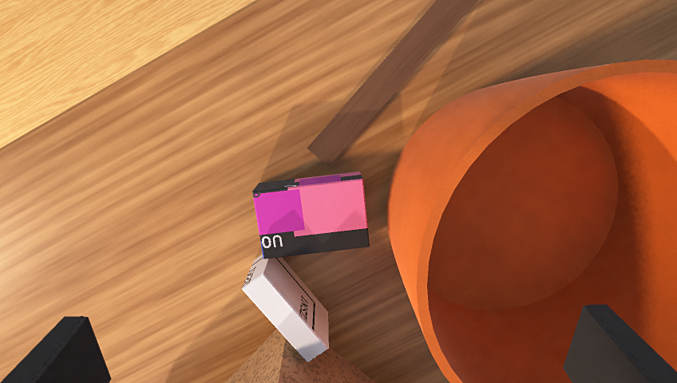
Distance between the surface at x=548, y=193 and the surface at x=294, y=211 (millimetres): 170 mm
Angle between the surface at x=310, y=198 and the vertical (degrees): 90 degrees
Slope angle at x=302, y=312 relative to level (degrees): 89 degrees
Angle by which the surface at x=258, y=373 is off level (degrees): 90 degrees
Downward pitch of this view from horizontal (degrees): 77 degrees
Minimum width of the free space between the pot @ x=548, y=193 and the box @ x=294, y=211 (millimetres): 13 mm
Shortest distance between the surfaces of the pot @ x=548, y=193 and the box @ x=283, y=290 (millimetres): 59 mm
